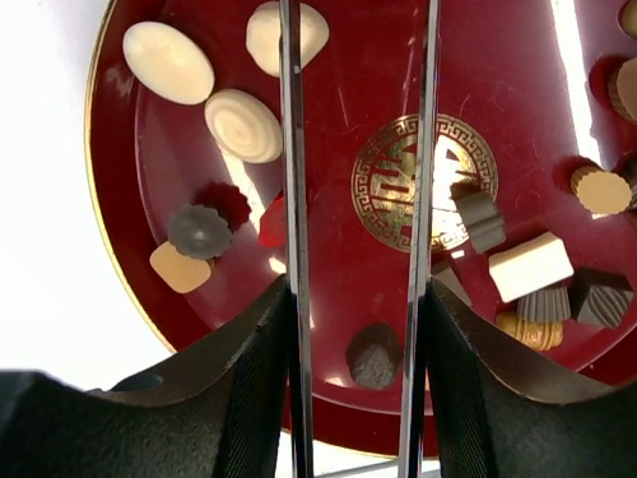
For the cream-white chocolate seen at (164,57), the width is 2.7 cm.
The distance from the red plate seen at (533,38) to the gold emblem seen at (382,184) is 9.2 cm.
